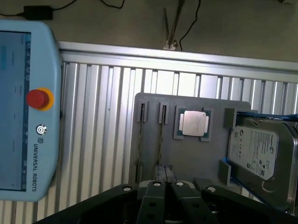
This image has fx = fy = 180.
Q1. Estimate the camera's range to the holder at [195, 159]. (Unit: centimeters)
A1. About 33.0 centimeters.

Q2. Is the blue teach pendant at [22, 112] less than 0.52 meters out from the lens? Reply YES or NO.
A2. YES.

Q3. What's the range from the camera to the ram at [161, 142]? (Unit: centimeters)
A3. About 32.6 centimeters.

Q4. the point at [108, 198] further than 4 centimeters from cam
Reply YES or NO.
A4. YES.

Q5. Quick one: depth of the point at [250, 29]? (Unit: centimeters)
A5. About 116.6 centimeters.

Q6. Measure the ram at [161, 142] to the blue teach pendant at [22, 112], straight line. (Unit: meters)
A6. About 0.238 meters.

